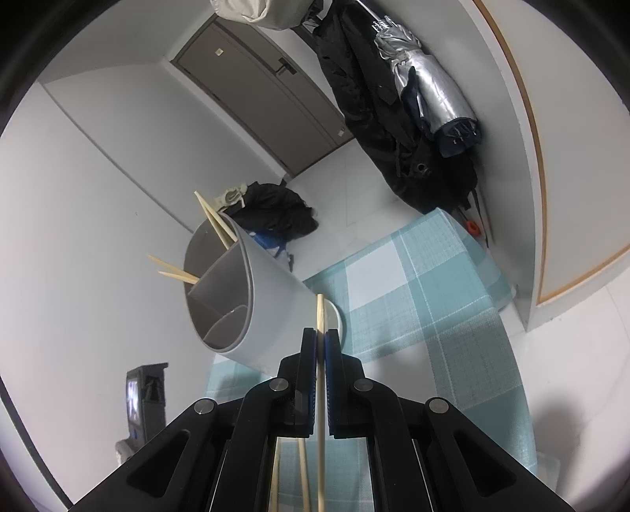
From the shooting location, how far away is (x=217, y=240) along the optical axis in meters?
0.237

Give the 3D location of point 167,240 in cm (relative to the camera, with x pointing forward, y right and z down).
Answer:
(111.8, -83.8, -17.5)

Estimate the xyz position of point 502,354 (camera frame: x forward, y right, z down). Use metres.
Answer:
(0.136, 0.135, 0.061)

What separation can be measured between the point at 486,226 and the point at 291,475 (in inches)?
24.55

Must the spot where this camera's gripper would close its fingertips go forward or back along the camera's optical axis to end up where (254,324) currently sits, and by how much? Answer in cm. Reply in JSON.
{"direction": "forward", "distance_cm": 5.6}

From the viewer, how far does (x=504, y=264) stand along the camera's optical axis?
466 millimetres

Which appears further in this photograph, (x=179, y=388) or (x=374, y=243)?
(x=179, y=388)

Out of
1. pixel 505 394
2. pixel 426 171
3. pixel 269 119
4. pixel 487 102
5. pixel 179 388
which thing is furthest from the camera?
pixel 269 119

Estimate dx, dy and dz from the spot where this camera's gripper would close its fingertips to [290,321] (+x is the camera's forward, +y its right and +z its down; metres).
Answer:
(0.080, -0.028, 0.006)

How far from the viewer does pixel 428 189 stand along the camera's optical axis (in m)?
0.360

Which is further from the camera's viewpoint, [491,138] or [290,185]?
[290,185]

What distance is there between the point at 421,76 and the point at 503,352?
1.026ft

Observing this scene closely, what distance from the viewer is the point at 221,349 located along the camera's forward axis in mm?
197

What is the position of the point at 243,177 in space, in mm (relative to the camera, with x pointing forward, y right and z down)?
(1929, -678, -826)

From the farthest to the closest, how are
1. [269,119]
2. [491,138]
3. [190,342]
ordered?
[269,119] > [190,342] > [491,138]

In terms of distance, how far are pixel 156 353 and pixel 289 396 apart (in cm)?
112.1

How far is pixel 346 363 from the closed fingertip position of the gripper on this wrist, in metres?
0.033

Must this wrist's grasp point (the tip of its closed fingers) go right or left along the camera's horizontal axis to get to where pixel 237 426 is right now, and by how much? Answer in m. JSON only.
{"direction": "left", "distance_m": 0.025}

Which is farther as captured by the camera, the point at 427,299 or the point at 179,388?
the point at 179,388

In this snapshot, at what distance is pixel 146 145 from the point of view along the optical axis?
1134 millimetres

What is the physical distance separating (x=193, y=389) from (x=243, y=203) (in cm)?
100.1

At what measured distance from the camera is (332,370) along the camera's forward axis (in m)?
0.090

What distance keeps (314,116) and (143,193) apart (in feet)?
5.592

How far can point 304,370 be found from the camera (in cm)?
8.7

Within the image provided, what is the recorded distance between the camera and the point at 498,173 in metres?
0.270

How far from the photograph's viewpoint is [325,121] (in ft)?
6.689

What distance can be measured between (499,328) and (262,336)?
193 millimetres
